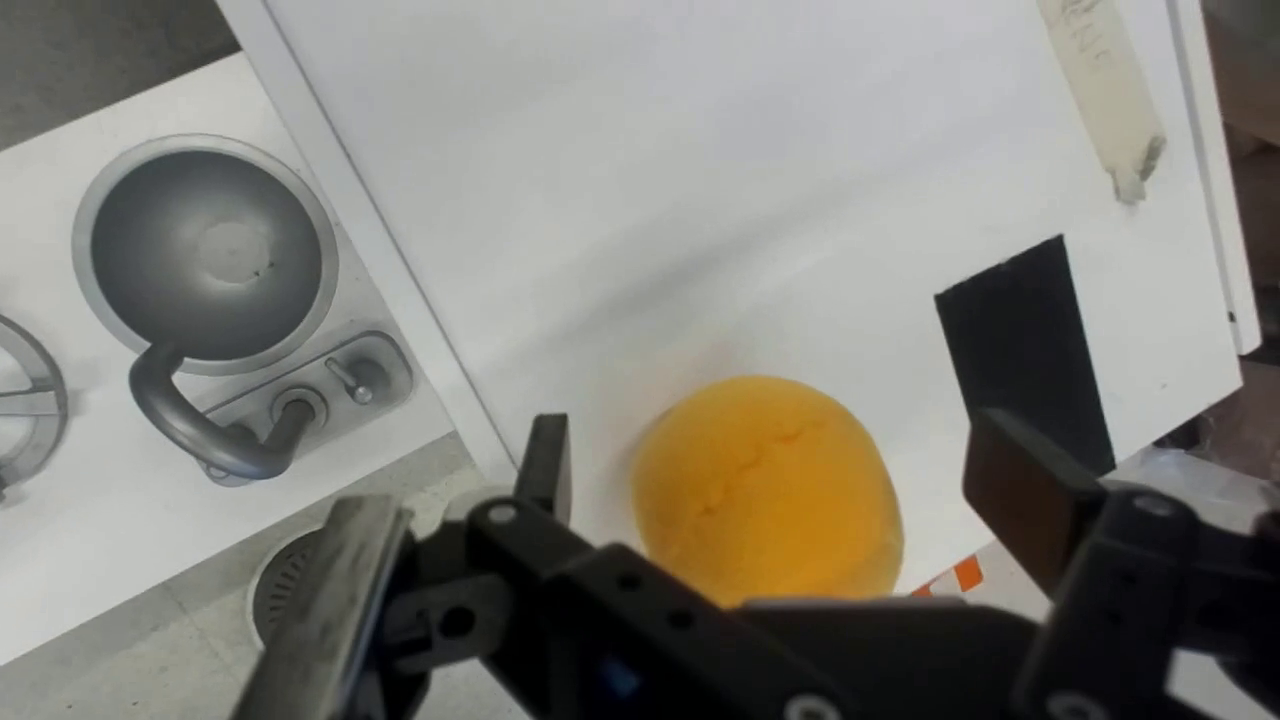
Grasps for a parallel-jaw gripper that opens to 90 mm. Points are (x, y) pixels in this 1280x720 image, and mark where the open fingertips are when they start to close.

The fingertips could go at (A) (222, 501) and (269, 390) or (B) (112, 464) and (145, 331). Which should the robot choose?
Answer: A

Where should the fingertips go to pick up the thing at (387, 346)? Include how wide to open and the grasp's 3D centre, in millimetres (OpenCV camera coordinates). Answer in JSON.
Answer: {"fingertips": [[183, 479], [221, 351]], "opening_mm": 76, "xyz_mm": [-244, 31, 409]}

